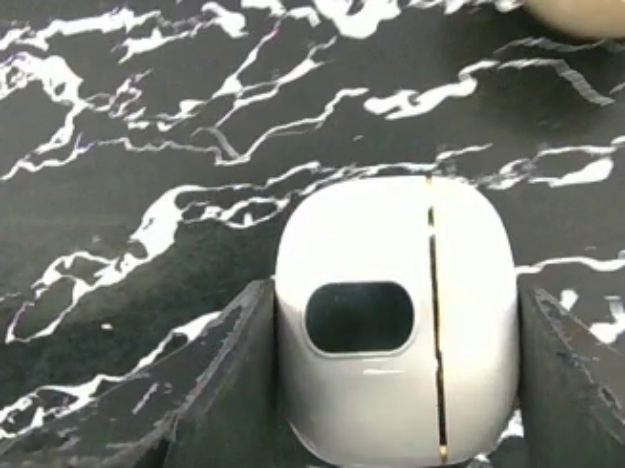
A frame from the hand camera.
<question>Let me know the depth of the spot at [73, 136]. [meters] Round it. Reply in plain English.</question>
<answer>The z-distance from the camera to the spot at [73, 136] is 0.32 meters.</answer>
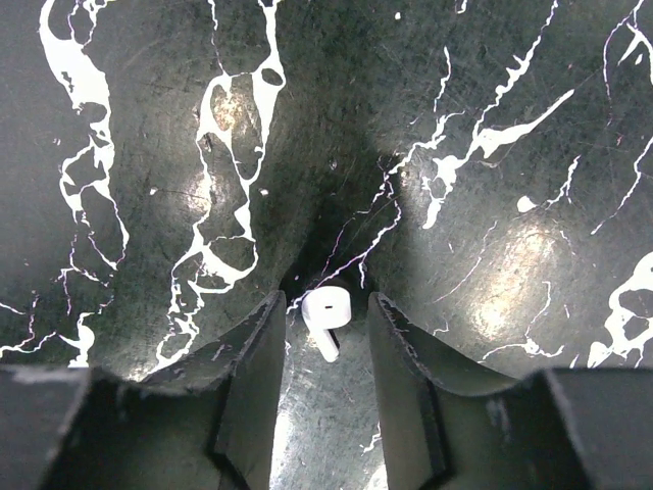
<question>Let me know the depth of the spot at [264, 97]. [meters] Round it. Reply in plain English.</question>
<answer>The z-distance from the camera to the spot at [264, 97] is 0.13 meters.</answer>
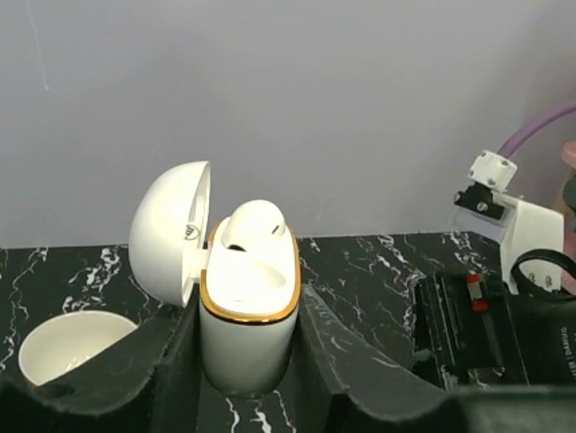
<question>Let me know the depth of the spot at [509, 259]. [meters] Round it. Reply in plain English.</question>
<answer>The z-distance from the camera to the spot at [509, 259] is 0.30 meters.</answer>
